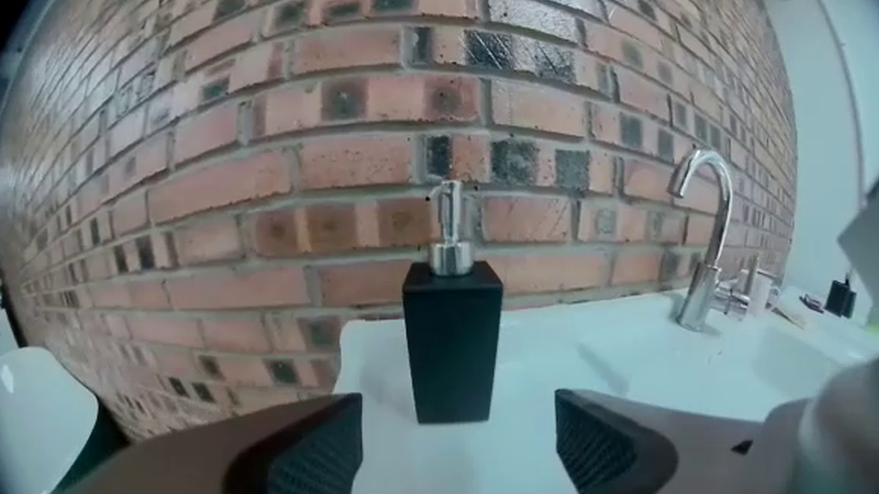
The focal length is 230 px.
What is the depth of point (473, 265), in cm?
17.0
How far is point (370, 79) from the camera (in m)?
0.173
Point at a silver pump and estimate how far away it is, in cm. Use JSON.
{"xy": [450, 258], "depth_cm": 15.0}
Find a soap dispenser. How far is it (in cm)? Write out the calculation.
Location: (450, 293)
Endpoints: (403, 302), (500, 302)
Size in pixels = 500 - 403 = 97 px
Real size ≈ 6.1 cm
Depth = focal length · real size / size in pixels = 230 · 6.1 / 97 = 14.5 cm
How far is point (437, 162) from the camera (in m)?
0.212
